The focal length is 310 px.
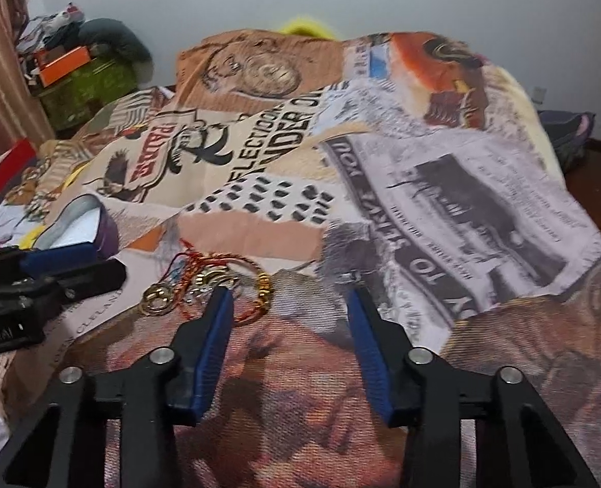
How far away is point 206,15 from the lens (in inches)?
47.49

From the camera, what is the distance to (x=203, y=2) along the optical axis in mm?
1148

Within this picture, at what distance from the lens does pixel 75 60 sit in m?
1.044

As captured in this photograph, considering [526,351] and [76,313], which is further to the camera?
[76,313]

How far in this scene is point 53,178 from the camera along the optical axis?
0.709 metres

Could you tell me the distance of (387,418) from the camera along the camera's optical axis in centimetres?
6.8

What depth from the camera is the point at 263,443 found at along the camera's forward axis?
0.340 ft

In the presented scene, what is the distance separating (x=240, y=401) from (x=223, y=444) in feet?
0.069

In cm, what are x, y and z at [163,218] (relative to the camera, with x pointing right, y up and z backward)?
(-14.0, 2.5, -30.2)

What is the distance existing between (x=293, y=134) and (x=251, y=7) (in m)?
1.278

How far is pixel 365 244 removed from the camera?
0.210 m

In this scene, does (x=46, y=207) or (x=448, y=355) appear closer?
(x=448, y=355)

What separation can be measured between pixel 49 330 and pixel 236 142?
0.288 meters

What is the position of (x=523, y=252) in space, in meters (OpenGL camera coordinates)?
(0.172, -0.010, -0.198)

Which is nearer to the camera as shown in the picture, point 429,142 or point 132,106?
point 429,142

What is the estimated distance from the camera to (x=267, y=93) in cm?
58.4

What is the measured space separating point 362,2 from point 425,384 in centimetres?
148.6
